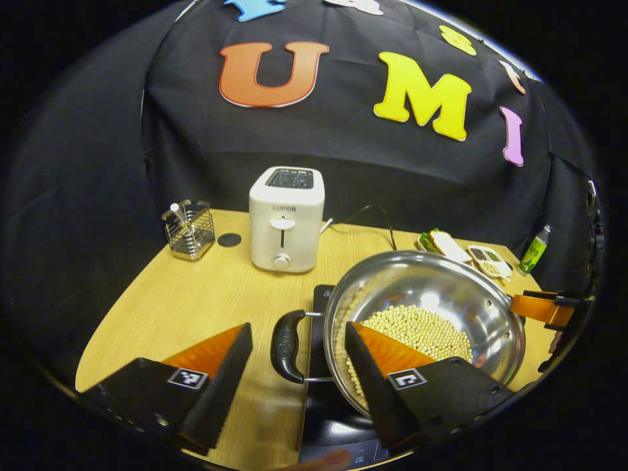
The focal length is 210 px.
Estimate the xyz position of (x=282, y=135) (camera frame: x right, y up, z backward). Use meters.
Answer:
(-0.084, 0.321, -0.526)

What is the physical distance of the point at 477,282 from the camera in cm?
23.3

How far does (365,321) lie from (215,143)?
615 millimetres

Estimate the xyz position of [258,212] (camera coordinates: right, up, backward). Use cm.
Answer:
(-8.7, 4.2, -31.7)

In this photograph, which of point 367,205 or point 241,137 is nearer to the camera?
point 241,137

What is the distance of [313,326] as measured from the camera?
9.26 inches

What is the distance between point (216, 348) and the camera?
0.320 feet

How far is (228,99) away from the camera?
0.44 meters

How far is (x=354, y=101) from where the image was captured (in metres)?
0.48

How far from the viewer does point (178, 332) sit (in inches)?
8.98

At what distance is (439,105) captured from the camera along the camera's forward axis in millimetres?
454

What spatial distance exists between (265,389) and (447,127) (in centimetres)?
84.3

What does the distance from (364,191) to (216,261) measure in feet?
1.56

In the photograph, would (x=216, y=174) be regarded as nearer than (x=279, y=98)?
No

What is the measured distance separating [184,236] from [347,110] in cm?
55.9

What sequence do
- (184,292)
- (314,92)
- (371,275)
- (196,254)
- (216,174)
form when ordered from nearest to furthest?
(371,275) → (184,292) → (196,254) → (314,92) → (216,174)

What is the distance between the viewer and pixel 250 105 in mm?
460

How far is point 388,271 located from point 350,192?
42.2 centimetres

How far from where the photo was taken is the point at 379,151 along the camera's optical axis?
1.843 ft

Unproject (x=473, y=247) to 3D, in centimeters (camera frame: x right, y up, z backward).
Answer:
(50.0, -4.0, -51.3)

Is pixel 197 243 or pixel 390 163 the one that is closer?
pixel 197 243

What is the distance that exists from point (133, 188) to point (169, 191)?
0.14 m

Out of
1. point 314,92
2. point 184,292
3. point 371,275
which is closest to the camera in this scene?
point 371,275
